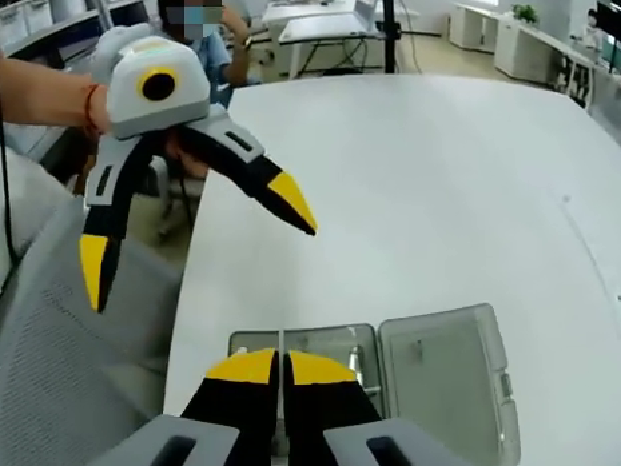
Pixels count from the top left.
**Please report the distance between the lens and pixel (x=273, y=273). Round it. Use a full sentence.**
The range from the camera to pixel (x=273, y=273) is 0.30 m.

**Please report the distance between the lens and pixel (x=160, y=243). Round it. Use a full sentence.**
The range from the camera to pixel (x=160, y=243) is 1.27 m.

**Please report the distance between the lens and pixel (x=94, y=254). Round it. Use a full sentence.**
The range from the camera to pixel (x=94, y=254) is 0.13 m.

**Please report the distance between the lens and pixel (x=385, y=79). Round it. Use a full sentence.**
The range from the camera to pixel (x=385, y=79) is 0.61 m.

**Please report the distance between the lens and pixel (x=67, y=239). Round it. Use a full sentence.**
The range from the camera to pixel (x=67, y=239) is 0.19 m.

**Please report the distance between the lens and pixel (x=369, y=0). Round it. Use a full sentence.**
The range from the camera to pixel (x=369, y=0) is 0.58 m.

